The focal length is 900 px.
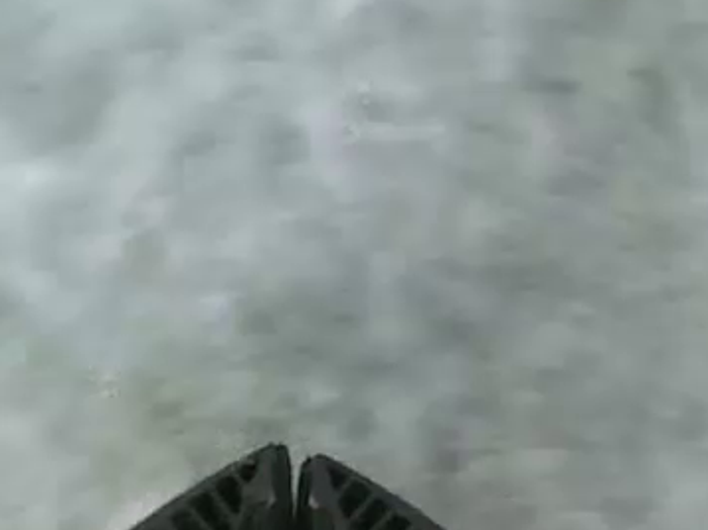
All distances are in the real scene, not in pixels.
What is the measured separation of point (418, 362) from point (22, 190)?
64mm

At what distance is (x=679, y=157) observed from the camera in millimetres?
145

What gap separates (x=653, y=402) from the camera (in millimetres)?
144

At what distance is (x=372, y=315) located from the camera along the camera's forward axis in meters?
0.137

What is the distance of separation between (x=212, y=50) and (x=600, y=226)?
65 millimetres

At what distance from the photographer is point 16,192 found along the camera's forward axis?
13.0cm

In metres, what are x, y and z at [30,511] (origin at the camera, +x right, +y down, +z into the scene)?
(-0.047, 0.036, 0.129)

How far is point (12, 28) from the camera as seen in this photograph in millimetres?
130

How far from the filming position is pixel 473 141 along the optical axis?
14.0 cm

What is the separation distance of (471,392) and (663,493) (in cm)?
3.6

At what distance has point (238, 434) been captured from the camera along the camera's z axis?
133 millimetres

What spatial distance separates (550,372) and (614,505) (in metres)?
0.024

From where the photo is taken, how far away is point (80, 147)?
13.1 cm

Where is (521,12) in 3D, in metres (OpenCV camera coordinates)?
(0.025, -0.038, 0.141)

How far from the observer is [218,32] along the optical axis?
0.134m

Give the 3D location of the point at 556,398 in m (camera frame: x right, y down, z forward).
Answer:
(0.032, 0.021, 0.141)

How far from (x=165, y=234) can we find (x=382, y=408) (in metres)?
0.042
